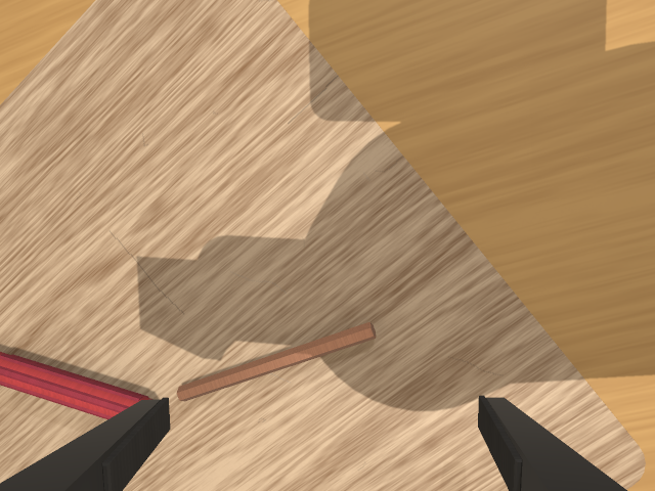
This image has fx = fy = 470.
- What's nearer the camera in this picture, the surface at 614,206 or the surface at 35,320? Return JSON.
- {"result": "surface at 614,206"}
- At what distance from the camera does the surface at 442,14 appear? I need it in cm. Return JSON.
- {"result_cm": 14.6}
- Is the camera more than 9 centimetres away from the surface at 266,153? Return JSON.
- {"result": true}
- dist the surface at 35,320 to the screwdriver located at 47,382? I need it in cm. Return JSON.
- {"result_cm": 2.6}
